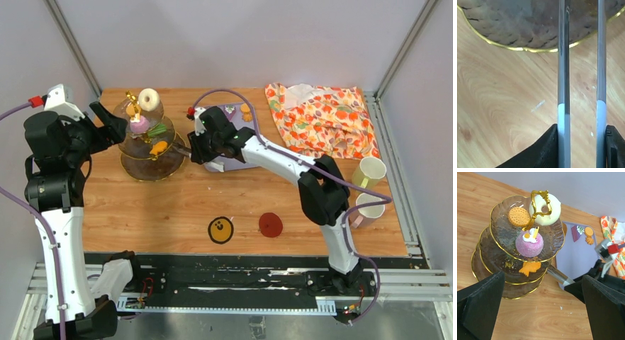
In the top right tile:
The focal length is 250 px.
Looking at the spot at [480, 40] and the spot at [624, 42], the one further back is the spot at [480, 40].
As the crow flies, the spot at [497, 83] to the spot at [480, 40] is 57 mm.
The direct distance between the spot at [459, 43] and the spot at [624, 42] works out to 207 mm.
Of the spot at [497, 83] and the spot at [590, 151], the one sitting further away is the spot at [497, 83].
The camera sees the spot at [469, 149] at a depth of 336 mm.
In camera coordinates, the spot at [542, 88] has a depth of 297 mm.
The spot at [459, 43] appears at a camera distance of 347 mm.
